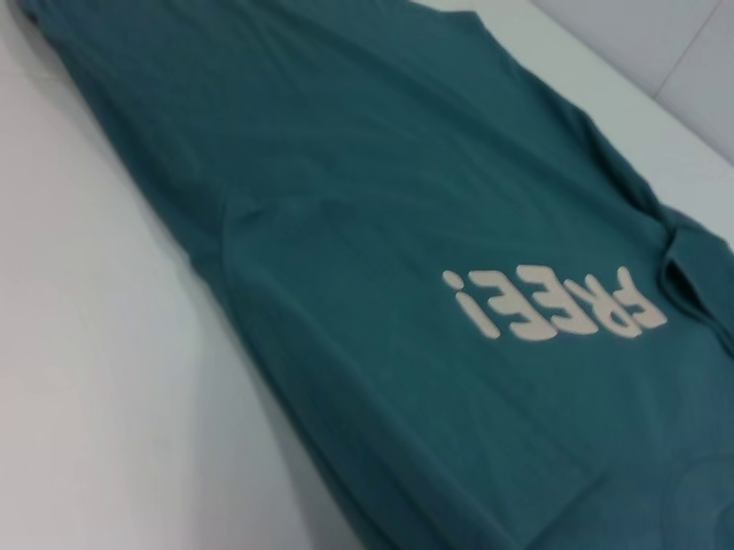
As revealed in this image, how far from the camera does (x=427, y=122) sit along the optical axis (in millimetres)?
540

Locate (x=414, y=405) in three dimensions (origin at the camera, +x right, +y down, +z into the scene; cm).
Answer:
(2.2, 5.1, 28.5)

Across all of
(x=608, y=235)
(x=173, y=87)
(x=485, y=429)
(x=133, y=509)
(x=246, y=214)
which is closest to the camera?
(x=133, y=509)

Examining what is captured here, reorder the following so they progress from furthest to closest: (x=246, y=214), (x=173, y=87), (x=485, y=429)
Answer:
(x=173, y=87) > (x=246, y=214) > (x=485, y=429)

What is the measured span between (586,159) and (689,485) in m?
0.375

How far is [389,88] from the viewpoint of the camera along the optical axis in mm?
561

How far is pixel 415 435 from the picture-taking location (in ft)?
0.838

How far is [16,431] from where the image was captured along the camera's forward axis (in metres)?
0.210

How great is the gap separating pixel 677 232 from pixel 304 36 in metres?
0.336

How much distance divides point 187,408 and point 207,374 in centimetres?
1.9

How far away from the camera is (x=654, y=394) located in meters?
0.374

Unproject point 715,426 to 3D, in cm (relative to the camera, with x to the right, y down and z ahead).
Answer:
(18.9, 7.9, 37.6)

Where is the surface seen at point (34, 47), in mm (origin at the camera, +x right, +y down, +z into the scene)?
(-175, -125, 381)

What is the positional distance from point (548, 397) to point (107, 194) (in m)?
0.223

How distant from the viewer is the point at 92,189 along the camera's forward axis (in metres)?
0.310

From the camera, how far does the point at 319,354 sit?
0.270 metres

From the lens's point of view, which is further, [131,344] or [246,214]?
[246,214]

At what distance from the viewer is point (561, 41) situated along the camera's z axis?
1.004m

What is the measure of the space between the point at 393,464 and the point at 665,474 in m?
0.153

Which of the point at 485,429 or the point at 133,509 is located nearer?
the point at 133,509

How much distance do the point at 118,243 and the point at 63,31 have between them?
18.1cm

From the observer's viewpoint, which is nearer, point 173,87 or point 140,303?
point 140,303

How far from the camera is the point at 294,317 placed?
0.286m
